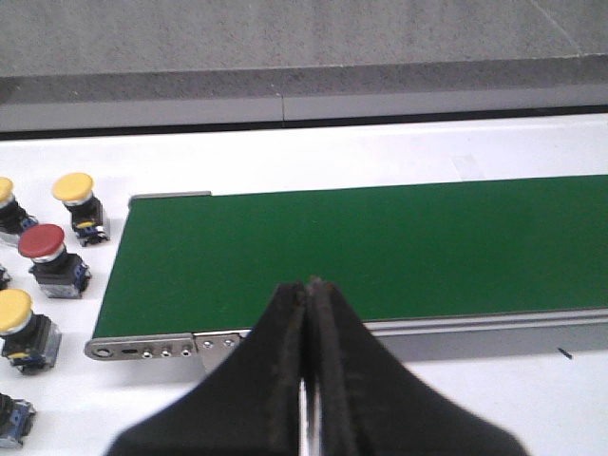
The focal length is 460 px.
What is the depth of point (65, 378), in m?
0.40
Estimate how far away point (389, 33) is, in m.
0.63
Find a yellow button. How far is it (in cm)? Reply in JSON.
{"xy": [74, 185], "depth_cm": 45.3}
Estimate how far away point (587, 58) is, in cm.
58.8
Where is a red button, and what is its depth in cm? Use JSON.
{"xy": [43, 239], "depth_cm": 40.5}
